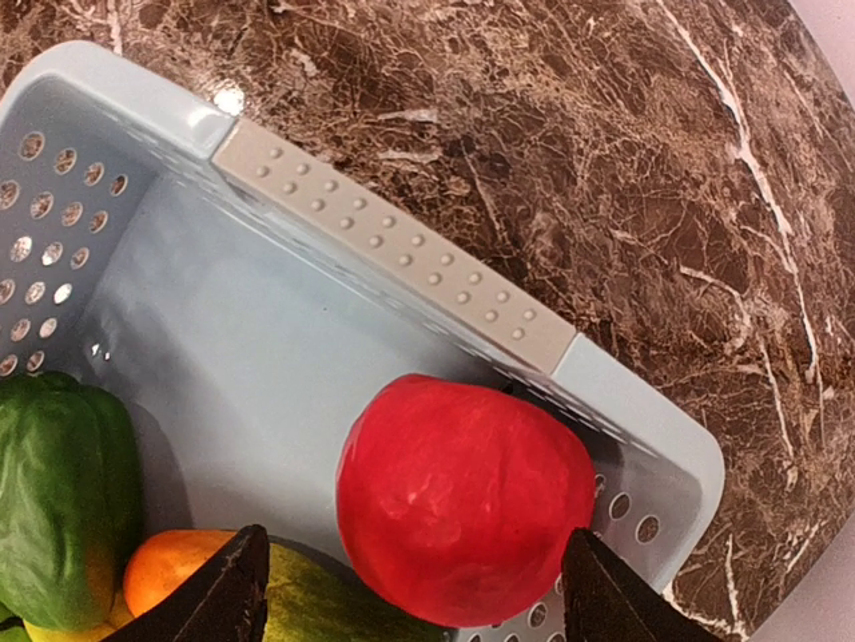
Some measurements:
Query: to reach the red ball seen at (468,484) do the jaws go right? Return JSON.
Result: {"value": true}
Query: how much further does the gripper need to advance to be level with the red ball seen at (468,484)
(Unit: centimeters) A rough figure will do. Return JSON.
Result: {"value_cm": 1}
